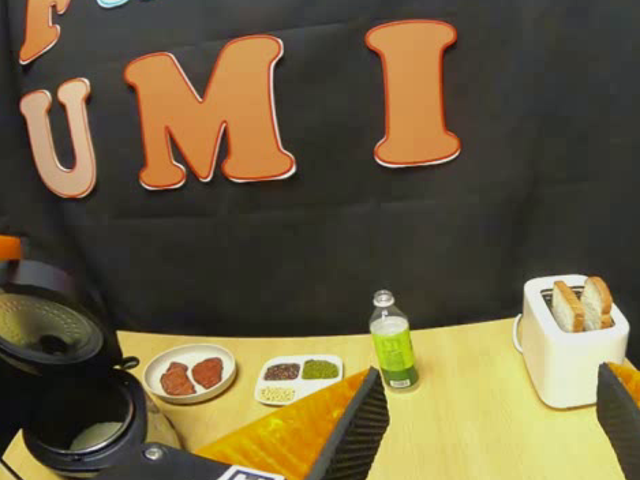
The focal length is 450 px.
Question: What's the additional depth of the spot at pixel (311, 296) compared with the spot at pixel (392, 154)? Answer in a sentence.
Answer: The depth of the spot at pixel (311, 296) exceeds that of the spot at pixel (392, 154) by 153 mm.

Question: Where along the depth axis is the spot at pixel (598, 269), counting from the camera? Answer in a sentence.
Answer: The spot at pixel (598, 269) sits 821 mm from the camera.

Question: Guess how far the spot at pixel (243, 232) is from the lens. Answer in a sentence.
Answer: The distance between the lens and the spot at pixel (243, 232) is 944 mm.

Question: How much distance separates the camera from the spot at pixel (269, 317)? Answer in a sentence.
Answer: The distance between the lens and the spot at pixel (269, 317) is 1017 mm.

